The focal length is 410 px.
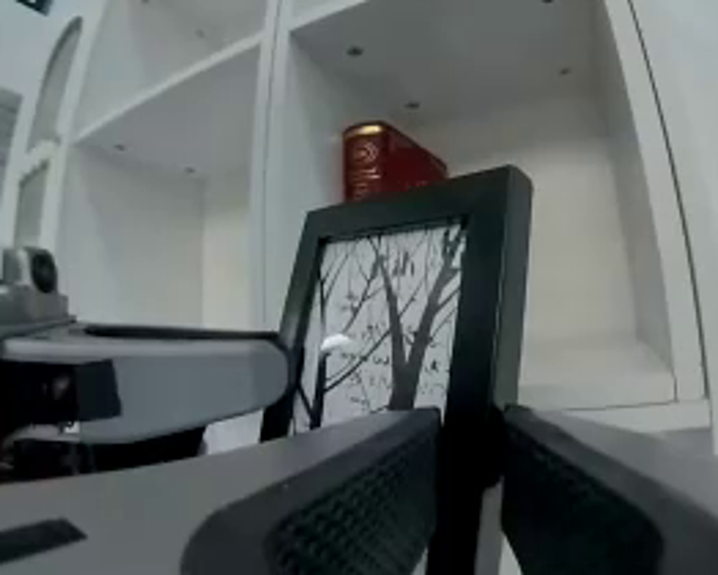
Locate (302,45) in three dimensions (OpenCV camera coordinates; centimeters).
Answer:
(-6.0, -21.2, 33.8)

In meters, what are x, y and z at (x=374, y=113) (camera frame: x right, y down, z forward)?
(0.011, -0.194, 0.441)

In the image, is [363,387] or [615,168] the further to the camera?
[615,168]

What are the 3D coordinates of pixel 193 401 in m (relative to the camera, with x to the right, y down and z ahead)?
(-0.059, 0.041, 0.151)

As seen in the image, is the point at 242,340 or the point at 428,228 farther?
the point at 242,340

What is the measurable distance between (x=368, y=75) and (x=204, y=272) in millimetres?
483

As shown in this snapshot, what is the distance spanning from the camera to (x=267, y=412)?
177mm

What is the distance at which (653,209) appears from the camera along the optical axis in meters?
0.17

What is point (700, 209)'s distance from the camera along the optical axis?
0.16 meters

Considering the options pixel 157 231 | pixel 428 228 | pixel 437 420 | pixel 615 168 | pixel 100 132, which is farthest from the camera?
pixel 157 231

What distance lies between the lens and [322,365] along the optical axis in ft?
0.53

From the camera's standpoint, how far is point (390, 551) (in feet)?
0.32

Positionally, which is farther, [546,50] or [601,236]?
[601,236]

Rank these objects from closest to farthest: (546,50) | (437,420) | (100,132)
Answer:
(437,420), (546,50), (100,132)

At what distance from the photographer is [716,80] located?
0.30 meters

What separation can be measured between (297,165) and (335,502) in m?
0.30

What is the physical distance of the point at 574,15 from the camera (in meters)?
0.27

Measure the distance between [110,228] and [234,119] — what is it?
0.870 feet

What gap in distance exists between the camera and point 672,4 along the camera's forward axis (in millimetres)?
318

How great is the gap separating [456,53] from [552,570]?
39.3cm

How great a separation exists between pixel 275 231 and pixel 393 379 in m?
0.21

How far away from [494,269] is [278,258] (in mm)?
229

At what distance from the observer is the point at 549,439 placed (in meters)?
0.09
